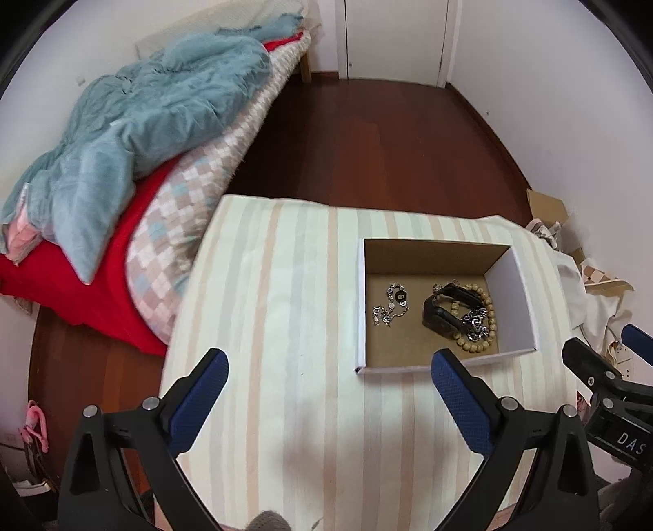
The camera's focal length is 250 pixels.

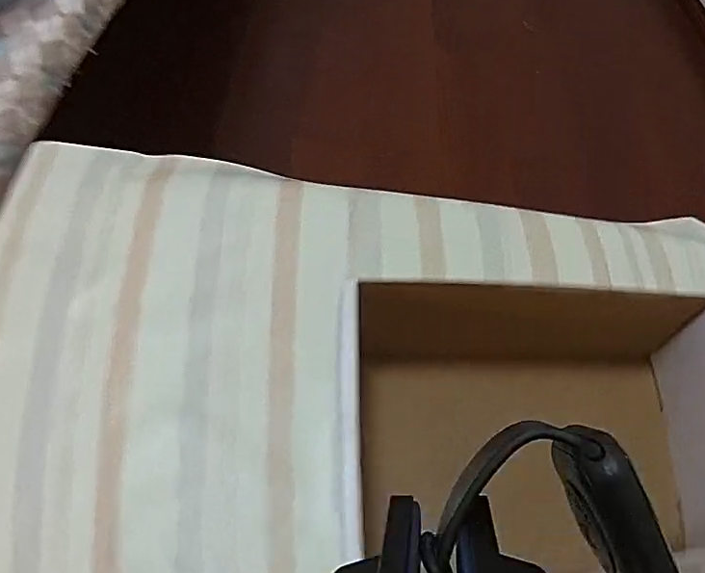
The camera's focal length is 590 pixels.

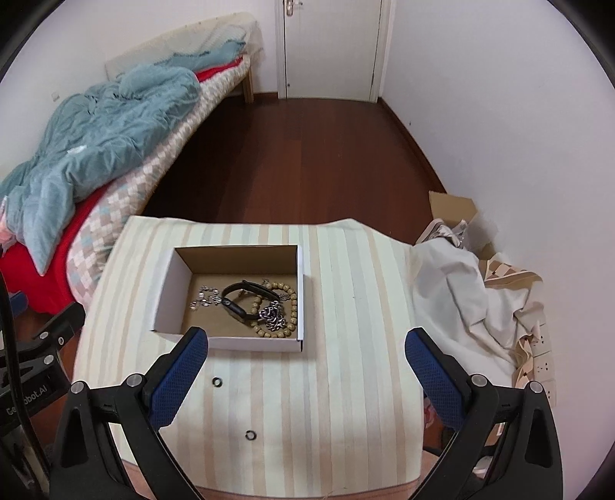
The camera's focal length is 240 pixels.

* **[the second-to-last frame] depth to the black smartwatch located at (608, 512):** 9.7 cm
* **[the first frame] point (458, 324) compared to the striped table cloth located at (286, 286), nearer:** Point (458, 324)
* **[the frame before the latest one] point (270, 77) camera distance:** 104.8 cm
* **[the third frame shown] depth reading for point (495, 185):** 65.3 cm
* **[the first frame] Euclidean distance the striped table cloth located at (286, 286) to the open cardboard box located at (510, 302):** 26.8 cm
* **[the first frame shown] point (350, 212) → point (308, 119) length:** 126.8 cm
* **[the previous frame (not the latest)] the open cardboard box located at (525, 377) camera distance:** 29.2 cm
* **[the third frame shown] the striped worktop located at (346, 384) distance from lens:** 27.0 cm
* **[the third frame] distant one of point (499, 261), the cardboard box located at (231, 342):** Point (499, 261)
